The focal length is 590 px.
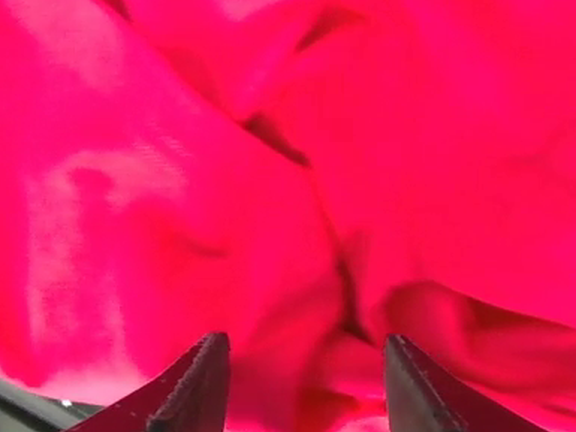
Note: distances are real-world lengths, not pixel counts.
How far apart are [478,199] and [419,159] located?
0.019 meters

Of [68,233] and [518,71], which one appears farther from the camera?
[68,233]

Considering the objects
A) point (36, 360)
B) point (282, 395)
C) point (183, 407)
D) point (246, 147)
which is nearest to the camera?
point (183, 407)

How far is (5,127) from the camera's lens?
0.196 metres

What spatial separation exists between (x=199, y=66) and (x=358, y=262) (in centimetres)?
7.2

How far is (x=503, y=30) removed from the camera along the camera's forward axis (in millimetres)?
144

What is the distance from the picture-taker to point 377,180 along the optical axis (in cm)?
16.6

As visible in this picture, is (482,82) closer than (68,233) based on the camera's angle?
Yes

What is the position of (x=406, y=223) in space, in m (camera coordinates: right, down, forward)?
(0.033, 0.002, 0.164)

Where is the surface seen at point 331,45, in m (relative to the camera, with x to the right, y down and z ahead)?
(0.012, -0.046, 0.162)

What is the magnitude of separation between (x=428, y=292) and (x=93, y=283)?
0.103 meters

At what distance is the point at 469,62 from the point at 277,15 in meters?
0.051

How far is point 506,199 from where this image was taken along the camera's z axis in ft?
0.508

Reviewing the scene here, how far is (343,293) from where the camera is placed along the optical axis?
0.168 m

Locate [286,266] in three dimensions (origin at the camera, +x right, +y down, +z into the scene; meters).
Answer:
(0.000, 0.015, 0.171)

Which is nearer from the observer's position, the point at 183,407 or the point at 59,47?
the point at 183,407

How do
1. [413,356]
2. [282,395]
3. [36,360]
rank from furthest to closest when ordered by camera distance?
[36,360]
[282,395]
[413,356]

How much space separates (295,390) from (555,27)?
0.359 feet

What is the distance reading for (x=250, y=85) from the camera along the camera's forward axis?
167 millimetres

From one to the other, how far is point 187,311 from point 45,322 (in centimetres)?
5.3

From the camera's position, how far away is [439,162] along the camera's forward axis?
15.9 centimetres

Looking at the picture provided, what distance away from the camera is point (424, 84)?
0.153m

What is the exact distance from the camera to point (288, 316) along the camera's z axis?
0.163 m
